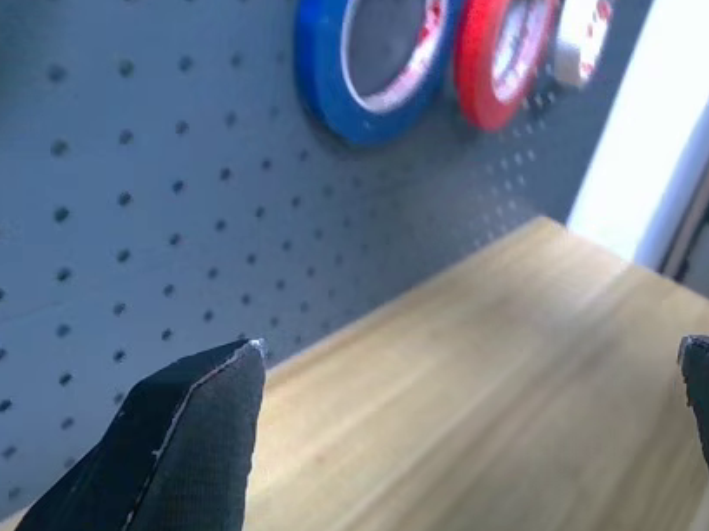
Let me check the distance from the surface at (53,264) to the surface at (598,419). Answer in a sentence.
In the real scene, the surface at (53,264) and the surface at (598,419) are separated by 327mm, point to point.
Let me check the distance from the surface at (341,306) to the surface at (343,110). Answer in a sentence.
In the real scene, the surface at (341,306) and the surface at (343,110) are separated by 150mm, point to point.
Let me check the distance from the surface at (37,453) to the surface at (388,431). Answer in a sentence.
In the real scene, the surface at (37,453) and the surface at (388,431) are separated by 174mm, point to point.
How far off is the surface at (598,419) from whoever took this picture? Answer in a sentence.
The z-distance from the camera to the surface at (598,419) is 423mm.
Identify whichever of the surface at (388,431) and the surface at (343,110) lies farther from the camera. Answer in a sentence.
Of the pair the surface at (388,431) and the surface at (343,110), the one farther out is the surface at (388,431).
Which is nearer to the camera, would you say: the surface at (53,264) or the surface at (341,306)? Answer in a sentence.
Of the two, the surface at (53,264) and the surface at (341,306), the one nearest the camera is the surface at (53,264).
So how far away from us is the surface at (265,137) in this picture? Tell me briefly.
The depth of the surface at (265,137) is 311mm.
